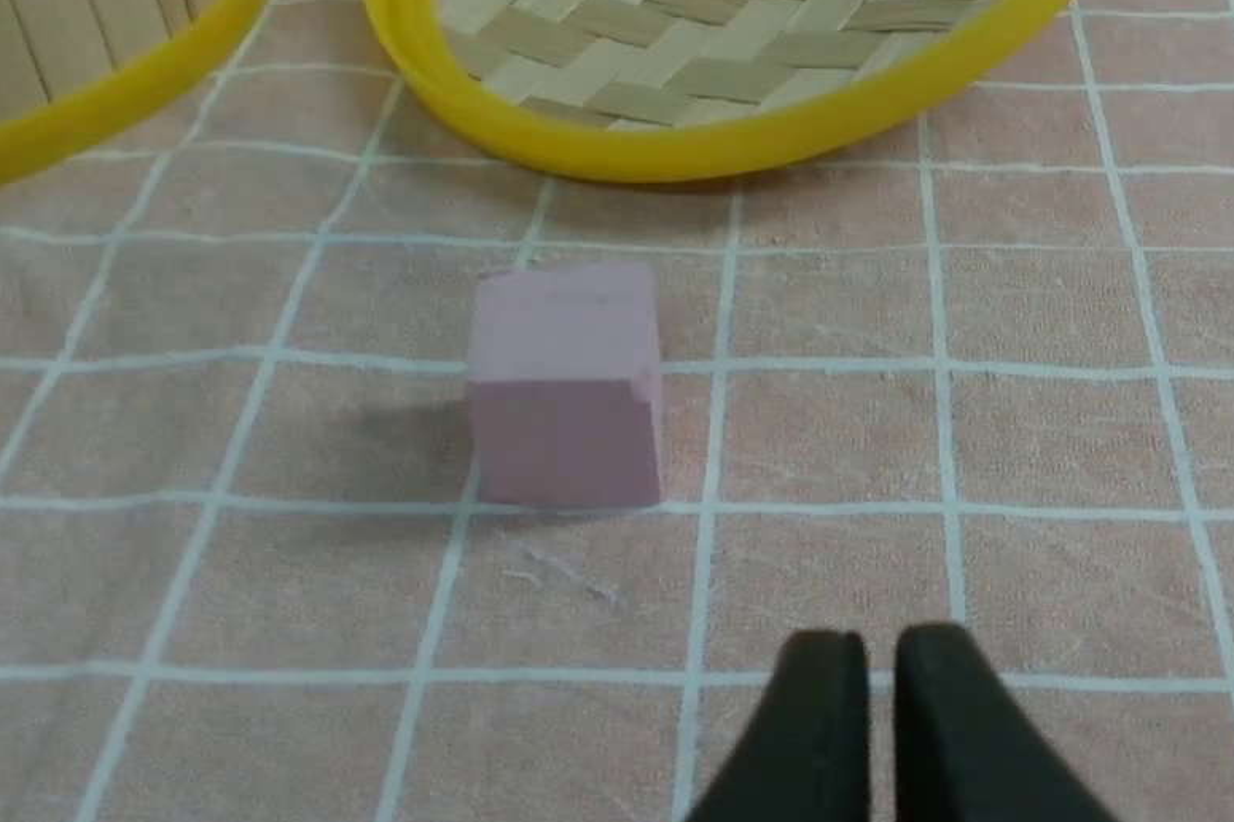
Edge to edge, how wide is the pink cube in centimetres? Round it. 4 centimetres
